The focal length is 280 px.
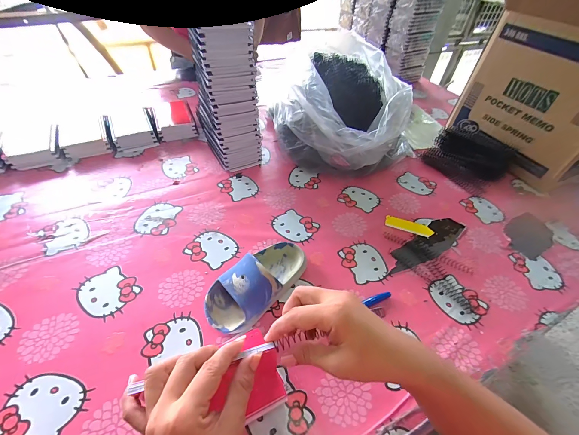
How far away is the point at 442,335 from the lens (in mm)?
399

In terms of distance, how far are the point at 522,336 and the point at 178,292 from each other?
0.51m

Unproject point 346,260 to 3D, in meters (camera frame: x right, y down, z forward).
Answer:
(0.100, 0.075, 0.484)

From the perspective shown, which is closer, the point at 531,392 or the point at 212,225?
the point at 212,225

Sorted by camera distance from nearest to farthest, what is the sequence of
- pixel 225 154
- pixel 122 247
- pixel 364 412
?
pixel 364 412 → pixel 122 247 → pixel 225 154

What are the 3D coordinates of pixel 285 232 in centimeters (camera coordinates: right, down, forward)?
(-0.7, 2.8, 51.9)

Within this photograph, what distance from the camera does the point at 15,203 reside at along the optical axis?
0.53 m

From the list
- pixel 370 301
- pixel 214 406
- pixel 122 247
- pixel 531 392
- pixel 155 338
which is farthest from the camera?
pixel 531 392

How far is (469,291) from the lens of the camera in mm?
451

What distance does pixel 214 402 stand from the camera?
0.23 meters

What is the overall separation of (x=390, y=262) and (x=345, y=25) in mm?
1138

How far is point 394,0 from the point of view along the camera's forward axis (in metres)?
0.94

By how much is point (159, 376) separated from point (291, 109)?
54.5 centimetres

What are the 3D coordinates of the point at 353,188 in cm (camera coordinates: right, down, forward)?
(14.3, -6.6, 62.0)

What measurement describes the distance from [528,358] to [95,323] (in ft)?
5.39

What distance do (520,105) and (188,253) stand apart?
31.28 inches

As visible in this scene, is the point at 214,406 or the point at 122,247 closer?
the point at 214,406

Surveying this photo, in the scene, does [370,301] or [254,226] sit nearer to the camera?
[370,301]

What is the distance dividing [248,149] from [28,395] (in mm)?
513

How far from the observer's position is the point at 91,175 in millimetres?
602

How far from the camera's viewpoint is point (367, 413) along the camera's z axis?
12.98 inches

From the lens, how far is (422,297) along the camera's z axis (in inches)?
17.28

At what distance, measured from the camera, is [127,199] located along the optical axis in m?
0.56
